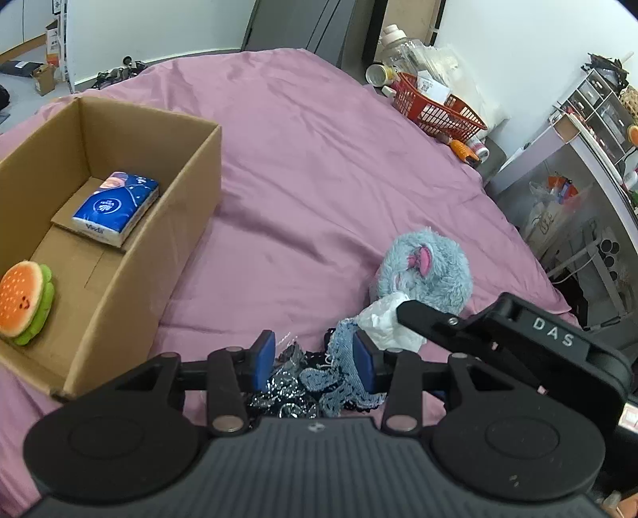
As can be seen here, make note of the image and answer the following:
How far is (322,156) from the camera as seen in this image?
13.40 inches

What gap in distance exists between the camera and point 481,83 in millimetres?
693

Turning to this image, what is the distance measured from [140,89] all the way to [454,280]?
43.9 cm

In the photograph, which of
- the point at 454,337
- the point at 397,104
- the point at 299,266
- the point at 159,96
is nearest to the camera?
the point at 454,337

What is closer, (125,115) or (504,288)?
(125,115)

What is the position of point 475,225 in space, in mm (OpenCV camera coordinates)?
(229, -59, 380)

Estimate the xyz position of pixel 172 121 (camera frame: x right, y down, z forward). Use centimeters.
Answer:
(-10.6, -10.8, 18.3)

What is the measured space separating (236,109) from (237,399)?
14.45 inches

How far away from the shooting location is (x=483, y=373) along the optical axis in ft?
0.257

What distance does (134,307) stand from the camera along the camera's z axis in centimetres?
12.8

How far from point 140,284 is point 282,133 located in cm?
27.5

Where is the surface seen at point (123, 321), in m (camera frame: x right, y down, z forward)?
(-0.091, 0.026, 0.118)

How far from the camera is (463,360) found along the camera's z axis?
8.7 cm

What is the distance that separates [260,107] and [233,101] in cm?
3.8

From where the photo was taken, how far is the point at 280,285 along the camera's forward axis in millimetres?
236

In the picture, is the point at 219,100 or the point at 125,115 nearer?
the point at 125,115

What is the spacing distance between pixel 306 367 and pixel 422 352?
120 mm

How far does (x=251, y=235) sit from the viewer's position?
0.254 meters

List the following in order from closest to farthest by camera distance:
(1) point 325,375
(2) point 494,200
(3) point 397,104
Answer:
1. (1) point 325,375
2. (3) point 397,104
3. (2) point 494,200

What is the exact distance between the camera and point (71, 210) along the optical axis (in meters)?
0.199

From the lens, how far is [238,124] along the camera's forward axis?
32.4 cm

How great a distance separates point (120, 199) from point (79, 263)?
2.48 inches

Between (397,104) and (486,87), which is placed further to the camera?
(486,87)
